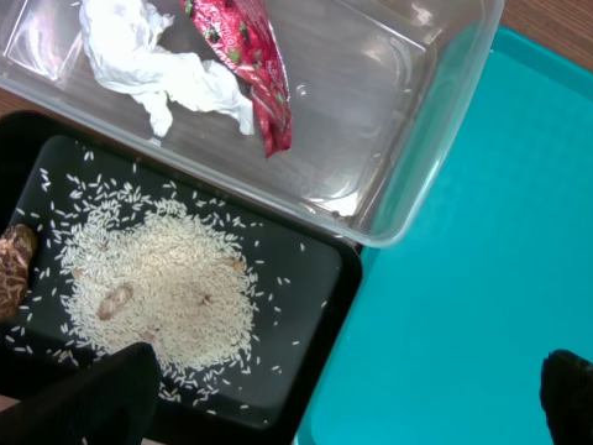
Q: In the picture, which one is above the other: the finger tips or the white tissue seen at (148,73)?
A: The white tissue seen at (148,73) appears above the finger tips in the picture.
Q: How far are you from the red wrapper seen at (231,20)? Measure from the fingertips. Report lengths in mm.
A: Distance from the fingertips to the red wrapper seen at (231,20): 271 mm.
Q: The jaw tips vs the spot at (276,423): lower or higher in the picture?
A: In the picture, the jaw tips appear higher than the spot at (276,423).
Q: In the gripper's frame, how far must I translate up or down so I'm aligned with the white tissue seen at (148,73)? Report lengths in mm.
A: In the end effector's frame, the vertical correction needed to align with the white tissue seen at (148,73) is 45 mm up.
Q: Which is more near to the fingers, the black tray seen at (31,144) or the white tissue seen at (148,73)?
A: Measured against the black tray seen at (31,144) and the white tissue seen at (148,73), the gripper tips sit closer to the white tissue.
